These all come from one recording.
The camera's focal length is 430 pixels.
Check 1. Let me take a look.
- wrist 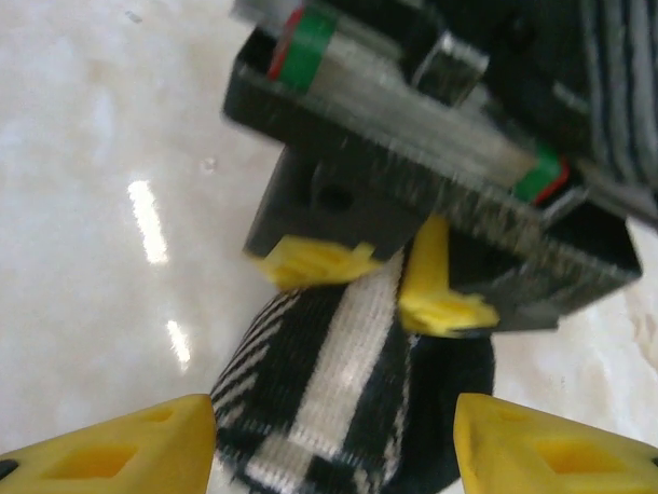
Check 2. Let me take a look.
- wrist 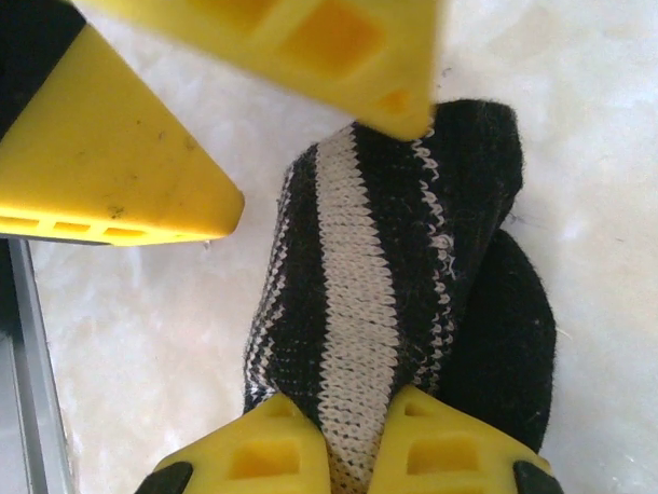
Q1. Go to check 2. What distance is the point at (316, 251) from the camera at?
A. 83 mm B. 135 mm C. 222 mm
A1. A

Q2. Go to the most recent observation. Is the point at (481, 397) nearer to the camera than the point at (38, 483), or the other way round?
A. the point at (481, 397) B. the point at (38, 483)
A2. A

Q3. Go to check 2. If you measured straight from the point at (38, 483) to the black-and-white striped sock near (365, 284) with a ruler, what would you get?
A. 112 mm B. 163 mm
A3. B

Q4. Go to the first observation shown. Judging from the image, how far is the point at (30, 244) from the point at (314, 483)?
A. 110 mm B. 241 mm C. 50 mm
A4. A

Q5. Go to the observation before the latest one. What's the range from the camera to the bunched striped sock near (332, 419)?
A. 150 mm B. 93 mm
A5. B

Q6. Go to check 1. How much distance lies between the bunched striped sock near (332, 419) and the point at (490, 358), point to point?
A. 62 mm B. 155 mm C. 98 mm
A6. A

